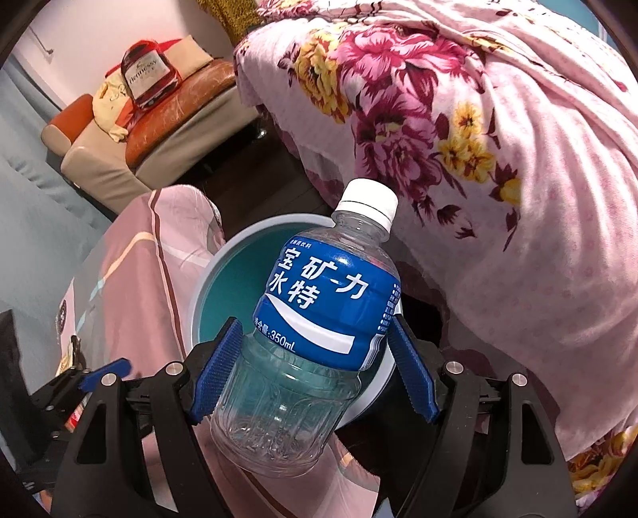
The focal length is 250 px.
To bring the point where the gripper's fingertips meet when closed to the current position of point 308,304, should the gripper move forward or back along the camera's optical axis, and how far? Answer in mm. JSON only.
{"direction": "back", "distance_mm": 39}

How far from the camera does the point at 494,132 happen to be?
10.4 cm

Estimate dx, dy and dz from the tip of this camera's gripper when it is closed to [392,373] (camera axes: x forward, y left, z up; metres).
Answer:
(0.045, -0.060, -0.056)

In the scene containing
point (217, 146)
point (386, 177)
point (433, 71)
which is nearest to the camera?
point (433, 71)

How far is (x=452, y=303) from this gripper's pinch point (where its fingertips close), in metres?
0.142

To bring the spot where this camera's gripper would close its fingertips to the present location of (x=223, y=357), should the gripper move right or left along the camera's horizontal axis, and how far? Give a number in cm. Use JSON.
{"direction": "left", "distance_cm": 3.7}

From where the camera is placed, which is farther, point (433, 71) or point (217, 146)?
point (217, 146)

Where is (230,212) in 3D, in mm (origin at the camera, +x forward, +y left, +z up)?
(1005, 365, 194)

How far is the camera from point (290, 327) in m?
0.089

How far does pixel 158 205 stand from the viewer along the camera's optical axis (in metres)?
0.365

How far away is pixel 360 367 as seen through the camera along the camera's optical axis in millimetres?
95

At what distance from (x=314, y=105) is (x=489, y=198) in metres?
0.246

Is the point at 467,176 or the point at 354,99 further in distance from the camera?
the point at 354,99

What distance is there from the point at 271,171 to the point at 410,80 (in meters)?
0.961

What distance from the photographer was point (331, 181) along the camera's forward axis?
46.2cm

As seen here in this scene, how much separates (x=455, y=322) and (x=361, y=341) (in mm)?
253

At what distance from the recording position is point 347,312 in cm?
8.9

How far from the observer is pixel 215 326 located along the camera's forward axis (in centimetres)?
28.5

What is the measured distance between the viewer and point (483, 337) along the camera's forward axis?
15.8 centimetres

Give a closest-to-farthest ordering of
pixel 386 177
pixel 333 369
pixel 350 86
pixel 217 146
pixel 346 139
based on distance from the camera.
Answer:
1. pixel 333 369
2. pixel 350 86
3. pixel 386 177
4. pixel 346 139
5. pixel 217 146

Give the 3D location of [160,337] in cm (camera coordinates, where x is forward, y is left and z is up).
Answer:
(20.5, 15.7, -8.2)

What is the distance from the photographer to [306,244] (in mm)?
101

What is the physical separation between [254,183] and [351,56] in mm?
920

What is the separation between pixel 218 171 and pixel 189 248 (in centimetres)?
92.5

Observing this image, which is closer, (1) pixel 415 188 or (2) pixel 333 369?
(2) pixel 333 369

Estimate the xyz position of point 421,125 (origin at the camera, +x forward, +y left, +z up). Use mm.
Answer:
(148, -77, 96)

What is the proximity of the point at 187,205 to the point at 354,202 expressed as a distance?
17.29 inches
